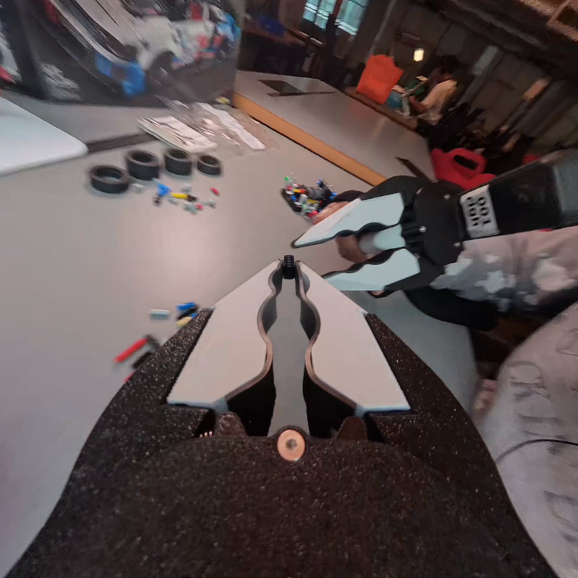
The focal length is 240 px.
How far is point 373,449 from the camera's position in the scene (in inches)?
2.01

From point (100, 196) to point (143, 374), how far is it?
0.309 metres

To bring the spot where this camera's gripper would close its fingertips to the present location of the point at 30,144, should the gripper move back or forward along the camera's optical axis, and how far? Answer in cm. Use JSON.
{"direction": "forward", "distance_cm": 14.0}

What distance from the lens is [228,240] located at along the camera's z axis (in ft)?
1.030

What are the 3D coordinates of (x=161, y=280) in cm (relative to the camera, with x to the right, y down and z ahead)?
(-12.7, -0.8, 24.3)

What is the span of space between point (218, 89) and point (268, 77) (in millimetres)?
531

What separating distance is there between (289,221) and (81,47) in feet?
1.281

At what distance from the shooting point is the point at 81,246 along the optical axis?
0.774 ft

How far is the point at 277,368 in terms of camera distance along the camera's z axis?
0.741ft

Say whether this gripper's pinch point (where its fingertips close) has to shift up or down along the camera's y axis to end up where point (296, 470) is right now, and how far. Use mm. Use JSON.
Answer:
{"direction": "down", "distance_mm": 51}

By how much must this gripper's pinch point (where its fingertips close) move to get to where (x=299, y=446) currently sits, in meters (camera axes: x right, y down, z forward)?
(0.002, 0.049, -0.100)

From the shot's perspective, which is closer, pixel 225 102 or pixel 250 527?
pixel 250 527

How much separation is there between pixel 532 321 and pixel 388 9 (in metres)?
6.260

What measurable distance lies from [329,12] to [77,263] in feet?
18.318

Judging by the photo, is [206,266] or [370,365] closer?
[370,365]

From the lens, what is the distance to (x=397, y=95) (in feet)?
8.340

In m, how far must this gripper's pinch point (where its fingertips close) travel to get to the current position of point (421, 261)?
0.128

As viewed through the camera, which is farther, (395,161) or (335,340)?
(395,161)

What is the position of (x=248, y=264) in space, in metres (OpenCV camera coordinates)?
(-0.050, -0.031, 0.300)

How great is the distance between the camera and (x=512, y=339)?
1.336 feet

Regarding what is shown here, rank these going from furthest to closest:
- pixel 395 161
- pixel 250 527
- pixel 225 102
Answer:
pixel 395 161, pixel 225 102, pixel 250 527

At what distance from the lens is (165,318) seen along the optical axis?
0.721 feet

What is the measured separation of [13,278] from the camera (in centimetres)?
19.6

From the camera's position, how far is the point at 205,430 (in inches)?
2.37

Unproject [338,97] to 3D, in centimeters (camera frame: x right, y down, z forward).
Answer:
(25.6, -99.5, 126.2)

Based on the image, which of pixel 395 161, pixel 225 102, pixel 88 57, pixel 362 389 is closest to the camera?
pixel 362 389

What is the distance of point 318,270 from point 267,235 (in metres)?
0.089
